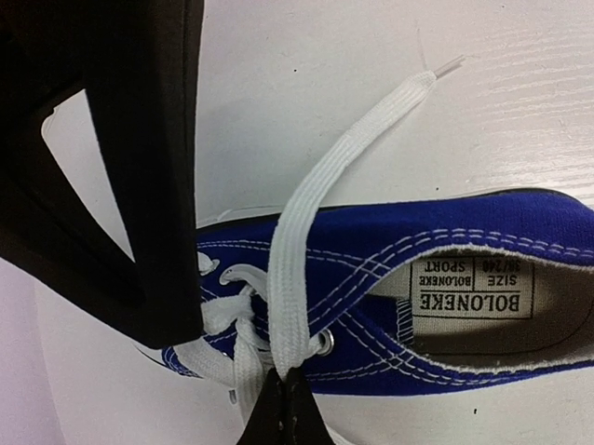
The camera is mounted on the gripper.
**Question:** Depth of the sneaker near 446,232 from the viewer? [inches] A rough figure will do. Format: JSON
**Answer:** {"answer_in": 3}

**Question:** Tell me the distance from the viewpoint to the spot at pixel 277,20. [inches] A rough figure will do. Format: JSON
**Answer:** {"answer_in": 7}

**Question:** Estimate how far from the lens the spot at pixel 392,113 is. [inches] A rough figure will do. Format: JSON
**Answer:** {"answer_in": 5}

